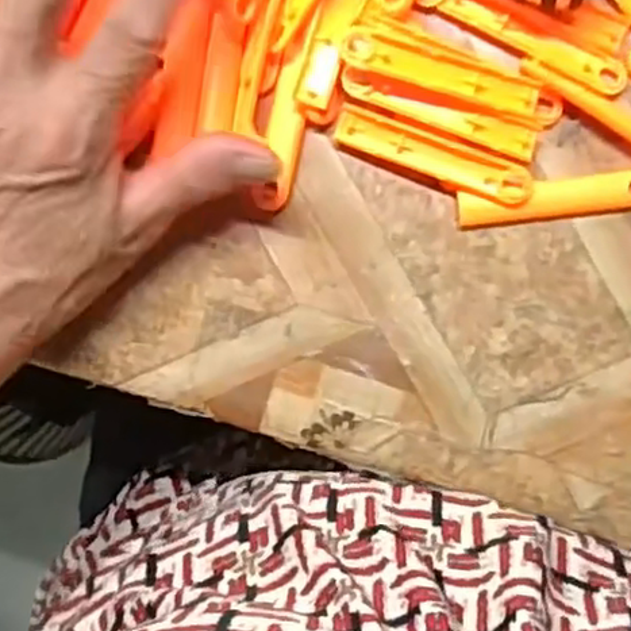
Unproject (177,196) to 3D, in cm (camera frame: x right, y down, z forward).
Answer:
(-4.7, -4.1, 31.3)

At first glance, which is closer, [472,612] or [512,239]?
[472,612]

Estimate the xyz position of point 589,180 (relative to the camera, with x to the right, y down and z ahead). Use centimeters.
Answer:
(10.5, -5.2, 32.7)

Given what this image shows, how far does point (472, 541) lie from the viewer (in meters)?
0.314

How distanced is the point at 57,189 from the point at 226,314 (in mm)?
80

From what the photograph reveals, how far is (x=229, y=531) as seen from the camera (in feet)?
1.106

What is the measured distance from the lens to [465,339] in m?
0.336

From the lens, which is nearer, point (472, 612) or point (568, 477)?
point (472, 612)

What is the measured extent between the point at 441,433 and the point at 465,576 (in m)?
0.060

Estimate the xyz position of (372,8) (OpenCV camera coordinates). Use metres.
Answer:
(0.021, -0.112, 0.324)

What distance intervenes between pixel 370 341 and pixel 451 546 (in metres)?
0.083

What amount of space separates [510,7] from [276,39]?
0.089 metres

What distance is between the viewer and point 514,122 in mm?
325

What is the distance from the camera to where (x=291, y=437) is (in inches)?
13.53

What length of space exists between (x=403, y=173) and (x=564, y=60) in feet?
0.245

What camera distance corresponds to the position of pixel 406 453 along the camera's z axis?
0.339m

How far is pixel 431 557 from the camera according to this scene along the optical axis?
1.001 feet

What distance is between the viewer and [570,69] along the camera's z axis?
1.075 feet

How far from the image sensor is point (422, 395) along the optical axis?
0.338 meters

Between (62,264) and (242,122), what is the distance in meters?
0.084
